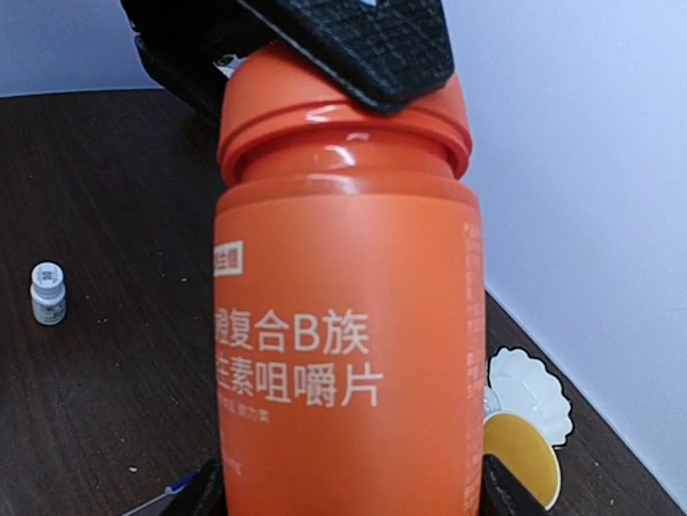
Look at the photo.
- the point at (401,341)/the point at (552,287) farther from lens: The point at (552,287)
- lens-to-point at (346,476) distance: 6.2 centimetres
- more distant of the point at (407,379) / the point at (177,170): The point at (177,170)
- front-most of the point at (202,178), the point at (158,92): The point at (202,178)
